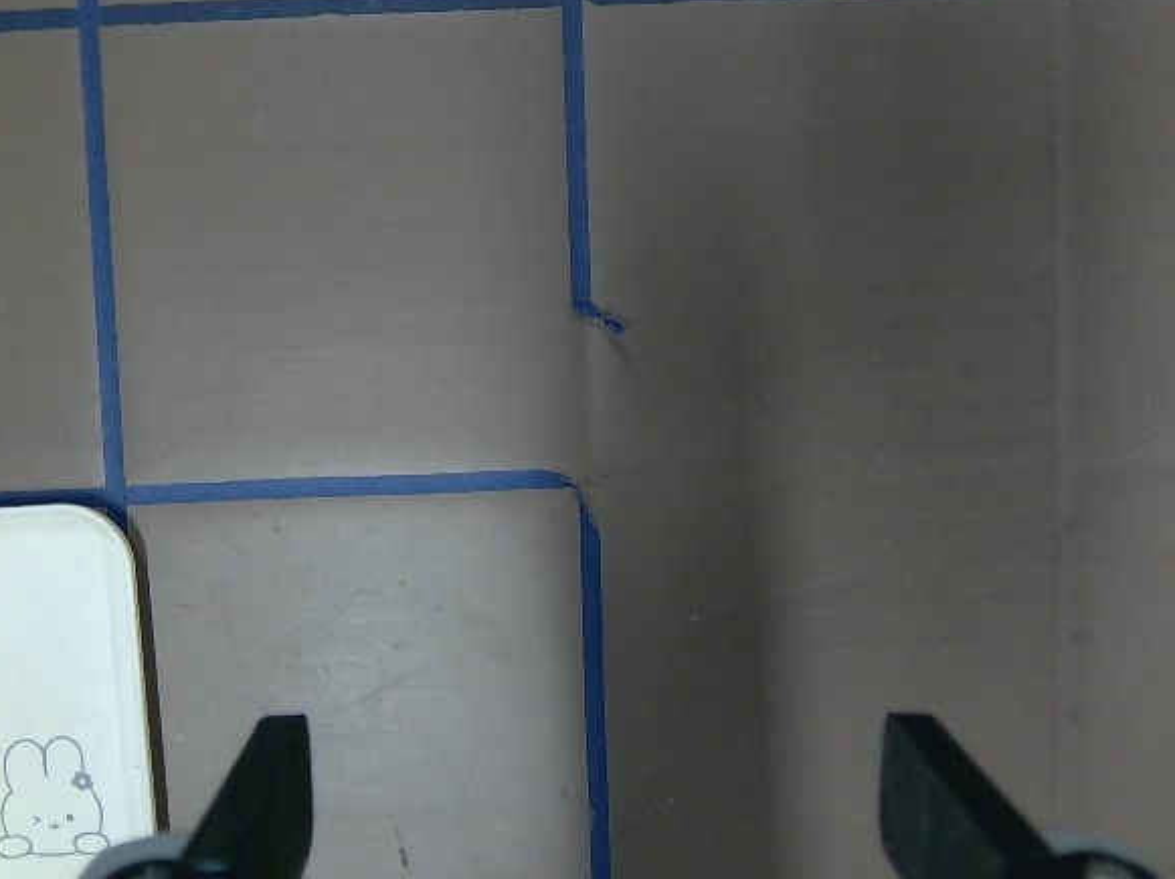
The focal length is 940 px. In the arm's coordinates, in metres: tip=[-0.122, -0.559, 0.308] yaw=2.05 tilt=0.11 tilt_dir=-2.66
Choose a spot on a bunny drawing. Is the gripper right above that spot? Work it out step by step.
Bunny drawing: at (53, 817)
Where the gripper would land: (563, 511)
Offset right in the image ~ -0.269 m
Offset up in the image ~ -0.155 m
Image right, in the arm's axes = (cos(yaw), sin(yaw)) = (cos(2.05), sin(2.05)) = (-0.461, 0.887)
Image up, in the arm's axes = (-sin(yaw), cos(yaw)) = (-0.887, -0.461)
Move = offset right * image right + offset up * image up = -0.269 * (-0.461, 0.887) + (-0.155) * (-0.887, -0.461) = (0.261, -0.167) m
New position = tip + move = (-0.122, -0.559) + (0.261, -0.167) = (0.139, -0.726) m
Length of the move = sqrt(0.261**2 + (-0.167)**2) = 0.310 m
Lined up (within 0.02 m)? 0.310 >= 0.02, so no
